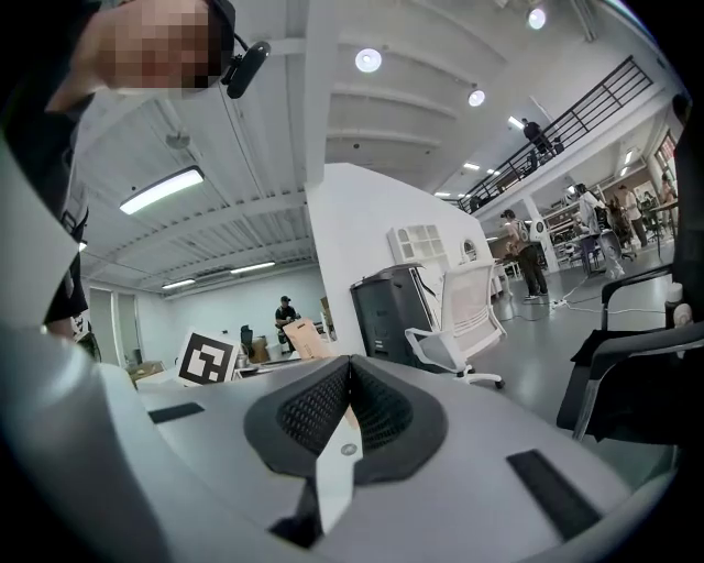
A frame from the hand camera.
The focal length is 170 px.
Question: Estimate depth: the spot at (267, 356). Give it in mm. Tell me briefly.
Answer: The estimated depth of the spot at (267, 356) from the camera is 4194 millimeters.

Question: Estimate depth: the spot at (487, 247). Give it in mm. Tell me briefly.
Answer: The estimated depth of the spot at (487, 247) from the camera is 3662 millimeters.

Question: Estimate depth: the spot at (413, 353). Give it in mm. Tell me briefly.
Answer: The estimated depth of the spot at (413, 353) from the camera is 1188 millimeters.

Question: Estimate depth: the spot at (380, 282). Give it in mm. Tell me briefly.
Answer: The estimated depth of the spot at (380, 282) from the camera is 1362 millimeters.

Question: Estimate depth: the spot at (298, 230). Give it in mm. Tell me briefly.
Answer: The estimated depth of the spot at (298, 230) from the camera is 3483 millimeters.

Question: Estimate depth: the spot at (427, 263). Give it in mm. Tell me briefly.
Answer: The estimated depth of the spot at (427, 263) from the camera is 2783 millimeters.

